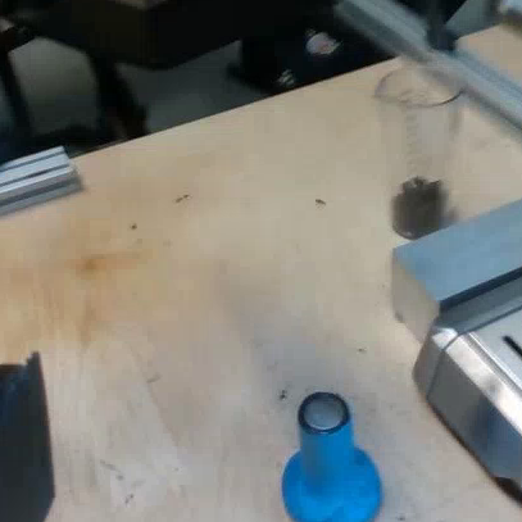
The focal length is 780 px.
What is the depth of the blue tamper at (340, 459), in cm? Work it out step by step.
Physical size ≈ 4.2 cm
Opposite edges: (289, 459), (372, 459)
Size in the image = 372 - 289 = 83 px
Distance = focal length * physical size / size in the image = 780 * 4.2 / 83 = 39.5 cm
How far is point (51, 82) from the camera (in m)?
2.057
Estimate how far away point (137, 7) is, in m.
1.039
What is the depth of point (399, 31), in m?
0.742
